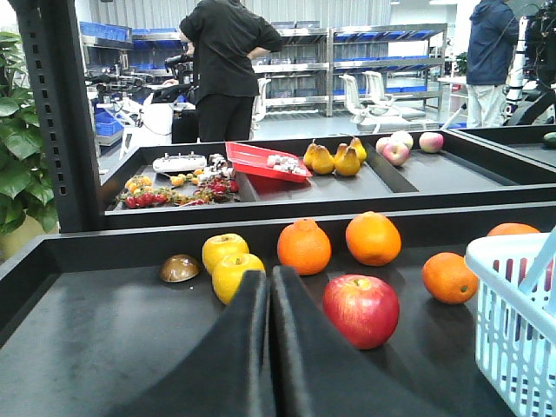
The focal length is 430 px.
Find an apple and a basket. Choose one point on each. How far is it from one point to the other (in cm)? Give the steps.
Apple: pixel (360, 303), depth: about 52.8 cm
Basket: pixel (516, 323), depth: about 42.3 cm
Offset across the image: about 12.9 cm
Depth offset = 52.8 - 42.3 = 10.5 cm
Distance = sqrt(offset across the image^2 + depth offset^2) = sqrt(12.9^2 + 10.5^2) = 16.6 cm
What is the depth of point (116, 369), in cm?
52.6
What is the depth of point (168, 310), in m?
0.650
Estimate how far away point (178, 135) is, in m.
3.071
